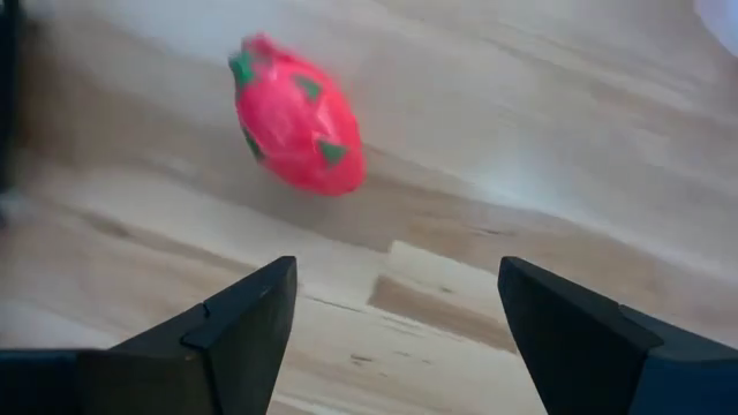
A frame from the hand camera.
the surface at (60, 194) distance from viewpoint: 206 mm.
depth gap the surface at (452, 359) vs the surface at (482, 63): 47 mm.
the surface at (465, 23) range from camera: 181 mm.
camera range to the surface at (634, 76): 187 mm.
estimated depth of the surface at (203, 47): 185 mm.
measured depth of the surface at (394, 23): 181 mm.
